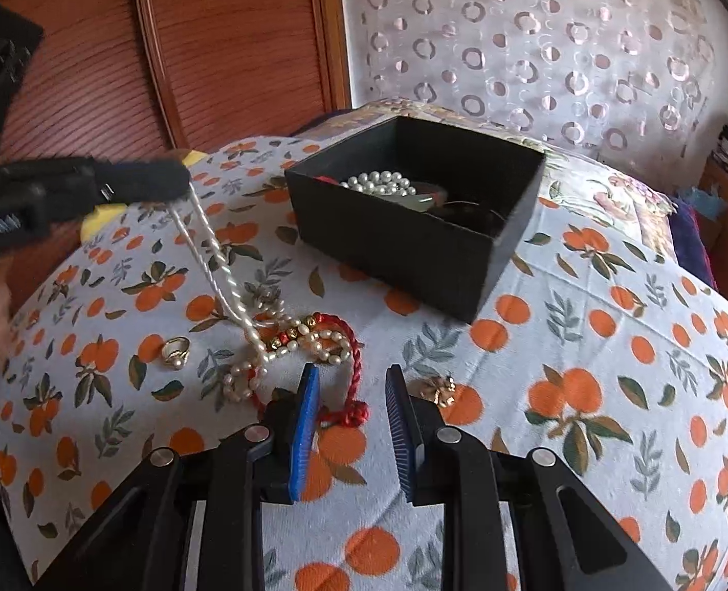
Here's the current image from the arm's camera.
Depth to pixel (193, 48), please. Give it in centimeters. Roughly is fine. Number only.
59
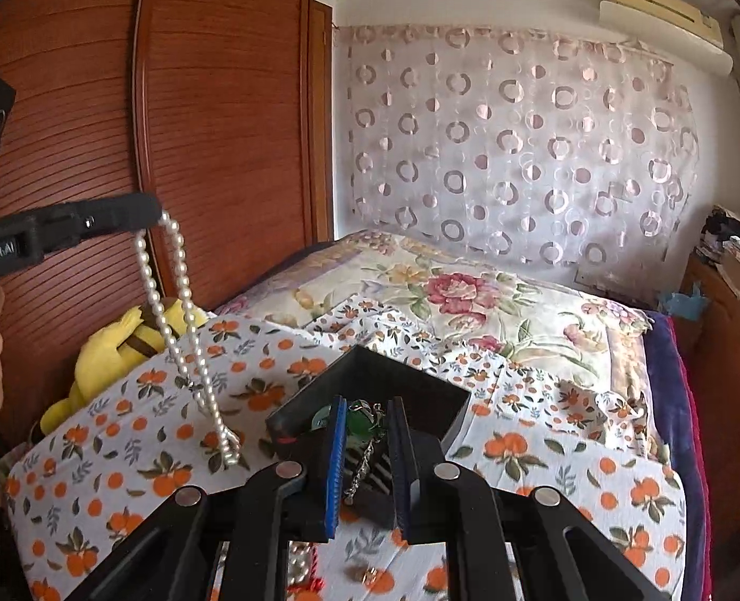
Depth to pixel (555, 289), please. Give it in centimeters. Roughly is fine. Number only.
114
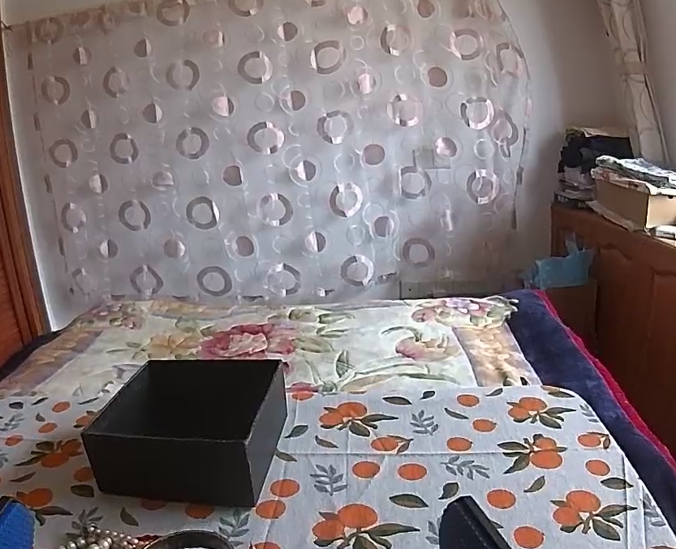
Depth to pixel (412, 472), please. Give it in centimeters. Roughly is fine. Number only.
35
